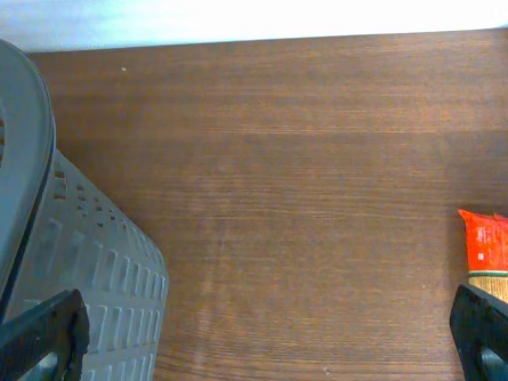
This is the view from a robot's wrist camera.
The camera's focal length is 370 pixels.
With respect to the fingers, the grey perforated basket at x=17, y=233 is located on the left.
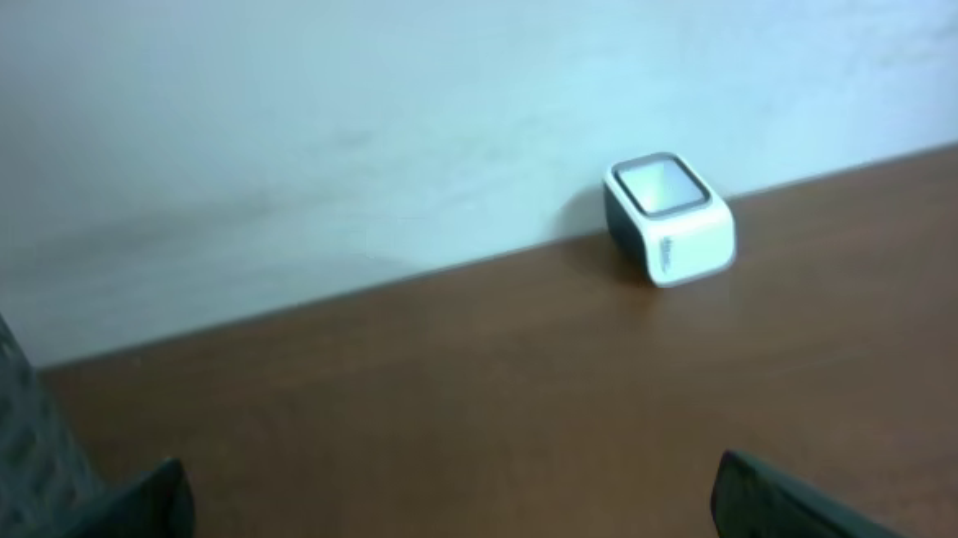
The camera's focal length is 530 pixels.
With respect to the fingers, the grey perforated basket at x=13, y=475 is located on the left.
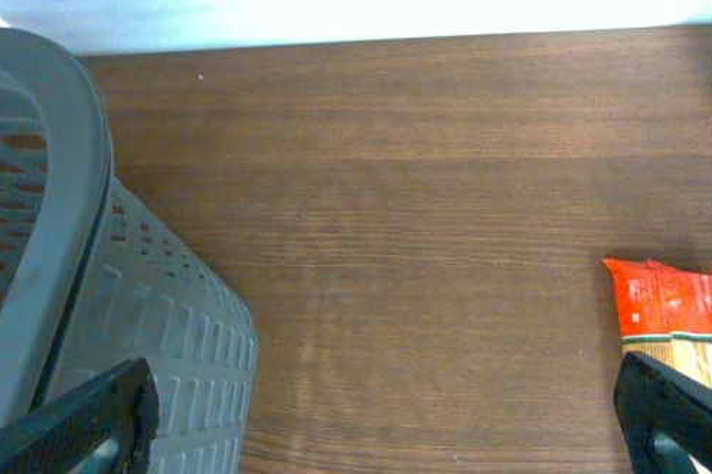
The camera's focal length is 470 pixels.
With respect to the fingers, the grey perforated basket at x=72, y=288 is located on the left.
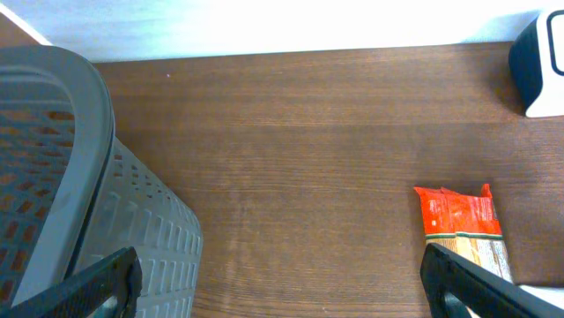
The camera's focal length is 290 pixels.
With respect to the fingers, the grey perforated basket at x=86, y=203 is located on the left.
